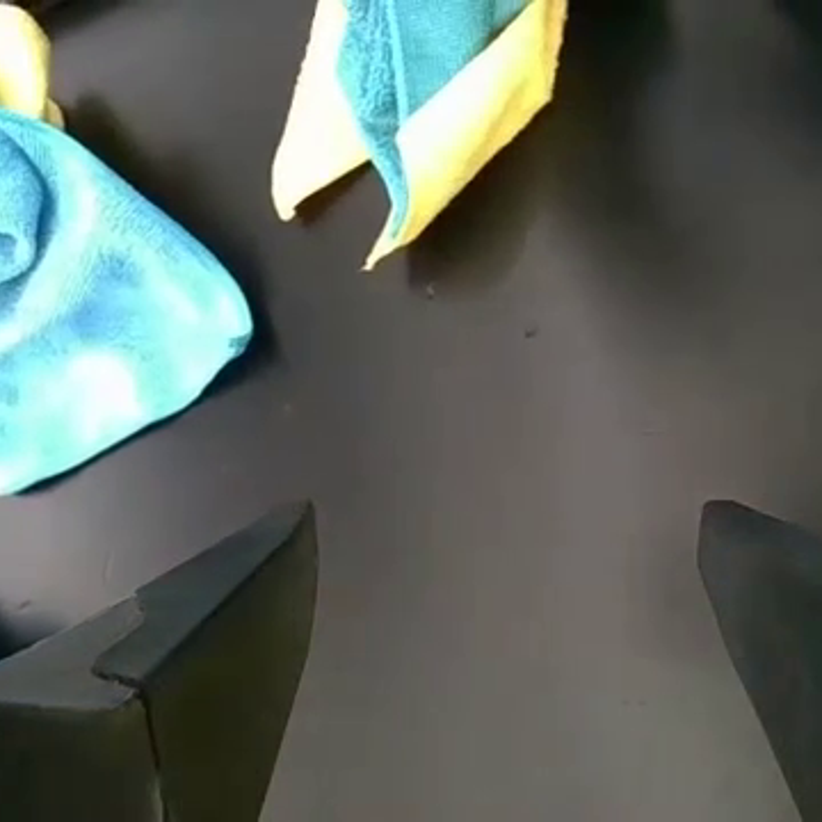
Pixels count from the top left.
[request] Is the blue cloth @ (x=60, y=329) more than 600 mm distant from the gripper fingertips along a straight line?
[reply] no
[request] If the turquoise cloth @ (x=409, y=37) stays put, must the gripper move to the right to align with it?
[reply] no
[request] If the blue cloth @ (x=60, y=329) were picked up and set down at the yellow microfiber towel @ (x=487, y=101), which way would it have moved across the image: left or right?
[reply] right
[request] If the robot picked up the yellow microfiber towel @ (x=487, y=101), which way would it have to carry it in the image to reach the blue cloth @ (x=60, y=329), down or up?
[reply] down
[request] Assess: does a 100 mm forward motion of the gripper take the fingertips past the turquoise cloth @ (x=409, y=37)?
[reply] no
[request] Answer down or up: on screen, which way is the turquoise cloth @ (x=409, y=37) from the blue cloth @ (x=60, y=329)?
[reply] up
